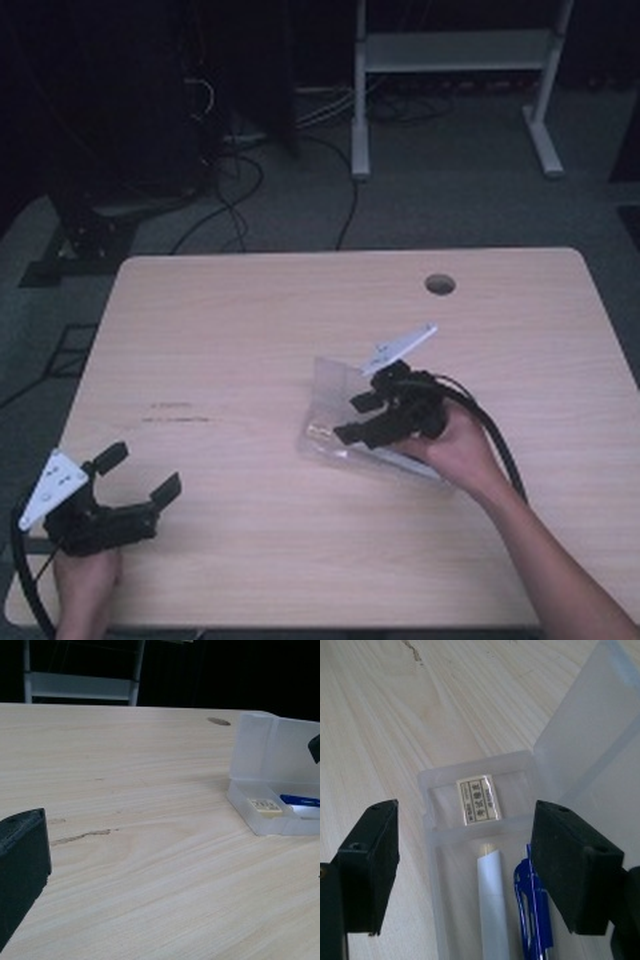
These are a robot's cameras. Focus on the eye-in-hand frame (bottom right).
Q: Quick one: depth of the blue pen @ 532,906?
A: approximately 0.150m
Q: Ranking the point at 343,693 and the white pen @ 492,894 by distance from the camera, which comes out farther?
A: the point at 343,693
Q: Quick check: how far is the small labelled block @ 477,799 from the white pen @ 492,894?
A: approximately 0.055m
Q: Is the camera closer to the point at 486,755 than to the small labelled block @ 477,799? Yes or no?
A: no
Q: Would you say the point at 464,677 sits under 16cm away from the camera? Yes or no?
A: no
